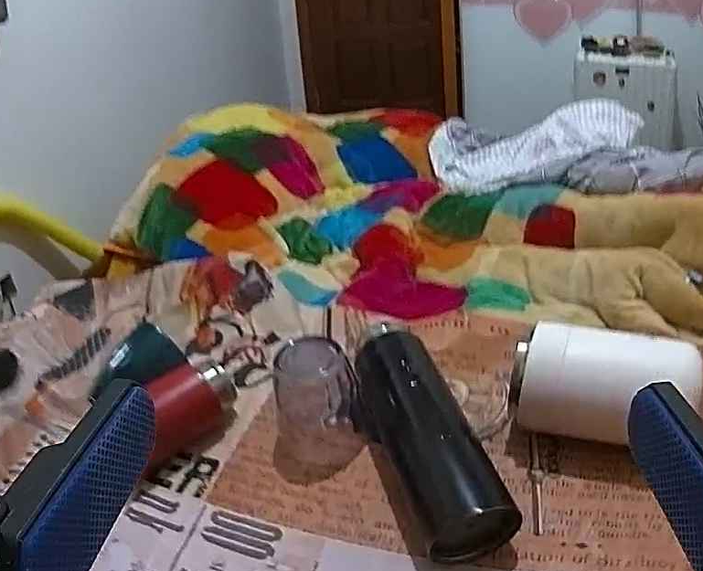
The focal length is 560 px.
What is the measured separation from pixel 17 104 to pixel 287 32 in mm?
1838

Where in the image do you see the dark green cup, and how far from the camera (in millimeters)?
(143, 351), 475 millimeters

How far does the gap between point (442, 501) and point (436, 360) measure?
0.317 metres

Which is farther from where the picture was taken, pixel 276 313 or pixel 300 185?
pixel 300 185

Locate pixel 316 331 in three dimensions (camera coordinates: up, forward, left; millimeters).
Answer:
(-58, 714, 44)

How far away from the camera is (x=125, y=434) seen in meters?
0.104

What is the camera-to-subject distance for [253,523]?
0.389m

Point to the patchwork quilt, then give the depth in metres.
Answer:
(404, 221), 0.912 metres

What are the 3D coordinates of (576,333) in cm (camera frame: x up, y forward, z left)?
(-3.8, 38.9, -16.2)

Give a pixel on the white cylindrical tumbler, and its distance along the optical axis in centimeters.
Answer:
(605,381), 36.0 centimeters

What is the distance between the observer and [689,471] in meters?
0.086

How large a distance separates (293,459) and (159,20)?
196.6 cm

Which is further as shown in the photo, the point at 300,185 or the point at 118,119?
the point at 118,119

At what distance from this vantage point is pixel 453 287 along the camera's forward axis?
0.776 meters

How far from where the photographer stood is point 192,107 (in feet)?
7.198

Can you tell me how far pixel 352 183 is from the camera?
43.19 inches

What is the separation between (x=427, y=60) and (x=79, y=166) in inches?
71.45

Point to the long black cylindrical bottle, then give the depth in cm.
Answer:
(437,448), 35.5 cm

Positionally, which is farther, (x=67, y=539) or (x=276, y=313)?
(x=276, y=313)

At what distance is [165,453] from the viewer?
43.1cm

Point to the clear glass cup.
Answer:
(313,404)

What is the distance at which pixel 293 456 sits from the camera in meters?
0.437
